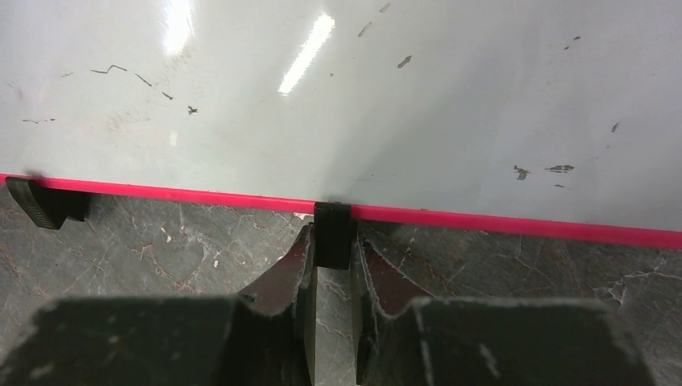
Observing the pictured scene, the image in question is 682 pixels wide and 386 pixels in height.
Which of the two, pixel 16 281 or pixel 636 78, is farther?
pixel 16 281

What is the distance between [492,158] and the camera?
0.109 m

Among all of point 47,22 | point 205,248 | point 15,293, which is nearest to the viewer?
point 47,22

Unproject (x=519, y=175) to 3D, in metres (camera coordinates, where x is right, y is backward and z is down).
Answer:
(0.057, -0.109, -0.006)

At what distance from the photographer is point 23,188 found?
161mm

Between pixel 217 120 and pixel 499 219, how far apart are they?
0.104 metres

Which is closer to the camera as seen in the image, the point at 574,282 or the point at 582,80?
the point at 582,80

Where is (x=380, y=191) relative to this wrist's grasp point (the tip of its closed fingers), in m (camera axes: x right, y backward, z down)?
(0.016, 0.025, -0.018)

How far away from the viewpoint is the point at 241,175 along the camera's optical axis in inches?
5.21

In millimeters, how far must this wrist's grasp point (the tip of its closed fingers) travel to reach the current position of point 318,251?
20

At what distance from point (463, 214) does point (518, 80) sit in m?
0.045

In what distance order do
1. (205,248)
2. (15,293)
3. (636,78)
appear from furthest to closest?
1. (15,293)
2. (205,248)
3. (636,78)

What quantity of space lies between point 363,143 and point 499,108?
0.043 meters

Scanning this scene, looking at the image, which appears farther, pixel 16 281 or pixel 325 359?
pixel 16 281

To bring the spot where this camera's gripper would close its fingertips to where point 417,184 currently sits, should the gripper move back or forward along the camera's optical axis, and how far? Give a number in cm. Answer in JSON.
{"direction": "back", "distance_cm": 3.0}

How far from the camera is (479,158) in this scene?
0.110m

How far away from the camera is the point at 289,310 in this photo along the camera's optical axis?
0.205 feet

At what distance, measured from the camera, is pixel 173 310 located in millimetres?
34

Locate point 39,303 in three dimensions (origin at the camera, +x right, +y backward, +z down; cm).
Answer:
(-17.5, -20.1, 6.4)

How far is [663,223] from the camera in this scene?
4.24 inches

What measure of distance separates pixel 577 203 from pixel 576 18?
5.4 centimetres

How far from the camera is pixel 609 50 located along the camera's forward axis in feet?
0.304

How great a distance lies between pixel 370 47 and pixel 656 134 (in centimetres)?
8.5

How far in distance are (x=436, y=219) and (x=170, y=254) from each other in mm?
137

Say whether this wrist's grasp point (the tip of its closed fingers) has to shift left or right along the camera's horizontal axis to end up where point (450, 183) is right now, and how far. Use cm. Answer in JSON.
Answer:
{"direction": "right", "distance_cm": 3.9}

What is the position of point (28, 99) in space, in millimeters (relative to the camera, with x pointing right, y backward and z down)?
(-127, -141, -39)

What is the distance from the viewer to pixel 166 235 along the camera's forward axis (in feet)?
0.597
